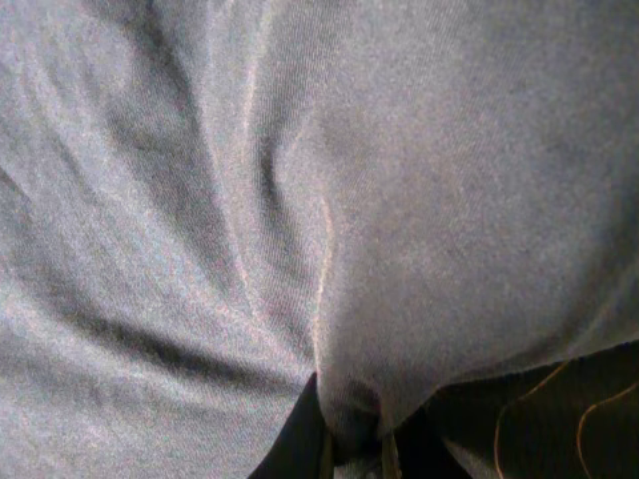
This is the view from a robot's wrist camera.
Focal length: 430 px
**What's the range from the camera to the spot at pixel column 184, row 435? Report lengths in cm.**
It's roughly 10.4 centimetres from the lens.

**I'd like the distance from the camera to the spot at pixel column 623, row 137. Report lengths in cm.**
6.7 centimetres from the camera.

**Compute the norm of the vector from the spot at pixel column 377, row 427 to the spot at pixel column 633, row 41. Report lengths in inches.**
roughly 3.1 inches

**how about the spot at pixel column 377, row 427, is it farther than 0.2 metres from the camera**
Nope

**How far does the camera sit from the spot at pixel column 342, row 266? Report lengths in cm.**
Depth: 8.3 centimetres.

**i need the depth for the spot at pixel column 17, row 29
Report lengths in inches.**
The depth is 3.7 inches.

